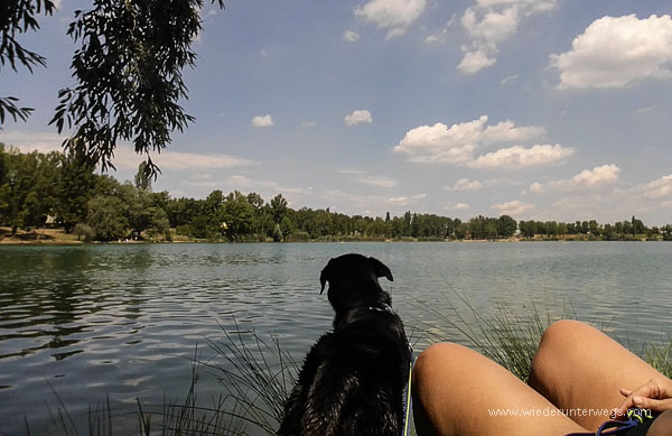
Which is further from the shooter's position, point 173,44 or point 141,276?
point 141,276

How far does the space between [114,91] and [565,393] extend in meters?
5.29

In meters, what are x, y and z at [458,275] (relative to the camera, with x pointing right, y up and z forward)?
(8.88, -4.13, 31.70)

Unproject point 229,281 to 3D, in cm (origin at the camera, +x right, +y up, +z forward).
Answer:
(-620, -370, 2538)

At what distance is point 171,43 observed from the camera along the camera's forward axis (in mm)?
5734

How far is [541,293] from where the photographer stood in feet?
69.4

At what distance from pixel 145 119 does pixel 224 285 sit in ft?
63.2

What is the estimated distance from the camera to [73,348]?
33.1ft

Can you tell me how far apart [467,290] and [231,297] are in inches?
463

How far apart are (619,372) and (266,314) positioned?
13.4 meters

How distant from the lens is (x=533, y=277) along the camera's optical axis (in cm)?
2928

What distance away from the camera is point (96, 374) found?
8.16 m

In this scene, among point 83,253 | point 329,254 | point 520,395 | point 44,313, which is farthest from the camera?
point 329,254

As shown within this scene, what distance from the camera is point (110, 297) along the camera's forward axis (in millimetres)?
18359

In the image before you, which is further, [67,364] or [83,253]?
[83,253]

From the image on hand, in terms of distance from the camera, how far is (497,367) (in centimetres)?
213

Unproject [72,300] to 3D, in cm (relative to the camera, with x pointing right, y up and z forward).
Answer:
(-1034, -325, 1717)

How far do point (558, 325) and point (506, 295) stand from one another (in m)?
18.9

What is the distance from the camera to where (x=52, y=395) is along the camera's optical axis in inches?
285

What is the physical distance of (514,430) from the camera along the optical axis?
70.1 inches

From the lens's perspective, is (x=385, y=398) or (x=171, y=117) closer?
(x=385, y=398)

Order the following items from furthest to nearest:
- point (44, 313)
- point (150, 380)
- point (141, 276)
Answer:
point (141, 276)
point (44, 313)
point (150, 380)

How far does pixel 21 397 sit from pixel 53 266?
31255 millimetres
